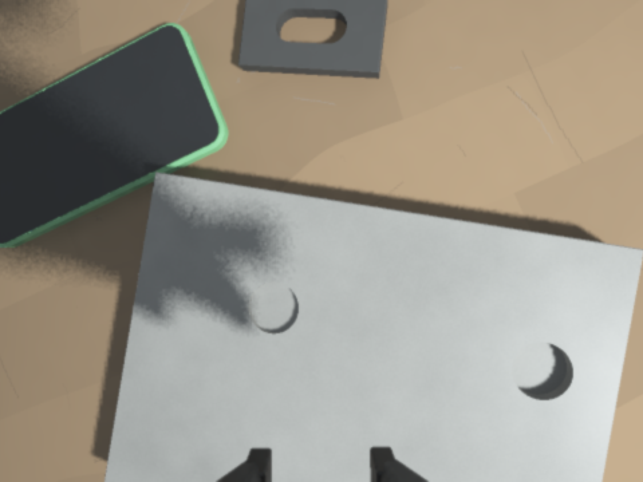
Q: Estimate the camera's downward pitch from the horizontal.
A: 80 deg
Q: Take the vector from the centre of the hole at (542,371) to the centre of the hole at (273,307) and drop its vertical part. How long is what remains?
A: 11.1 cm
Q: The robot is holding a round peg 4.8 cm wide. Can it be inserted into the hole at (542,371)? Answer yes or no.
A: no
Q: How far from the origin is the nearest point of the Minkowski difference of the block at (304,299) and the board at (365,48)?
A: 5.8 cm
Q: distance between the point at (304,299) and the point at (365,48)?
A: 11.7 cm
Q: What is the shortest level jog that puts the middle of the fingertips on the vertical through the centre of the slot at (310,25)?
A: 16.3 cm
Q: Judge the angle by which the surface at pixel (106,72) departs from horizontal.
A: 0 deg
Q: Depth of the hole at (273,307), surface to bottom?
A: 0.3 cm
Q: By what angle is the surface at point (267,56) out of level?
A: 0 deg
